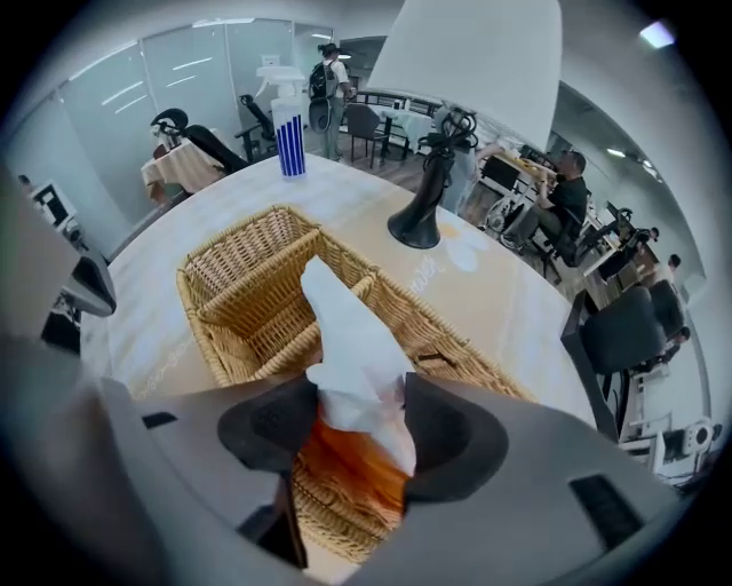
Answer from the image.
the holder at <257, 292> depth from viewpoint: 13.2cm.
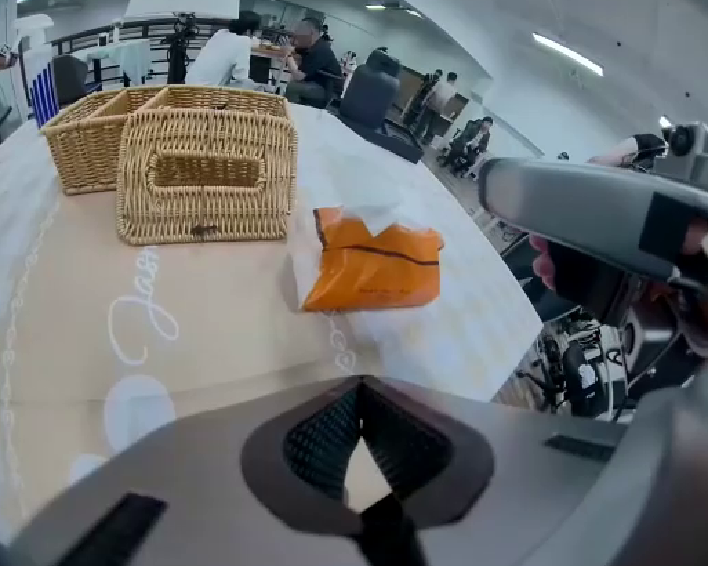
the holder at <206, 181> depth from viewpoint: 16.9cm.
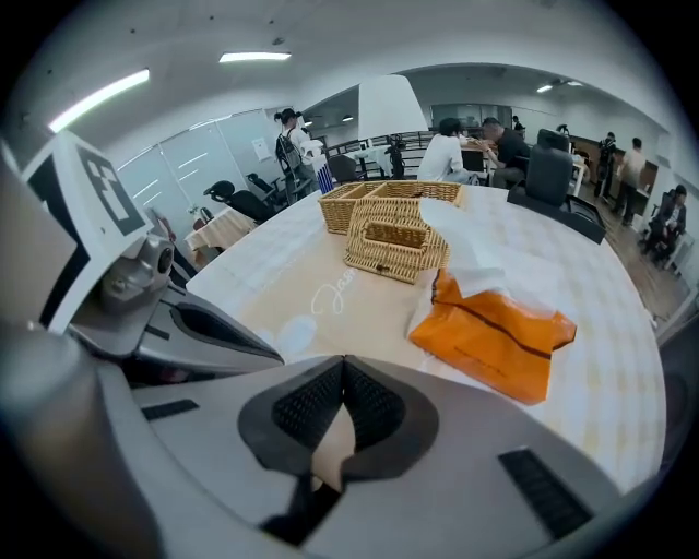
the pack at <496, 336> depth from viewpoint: 10.1cm.
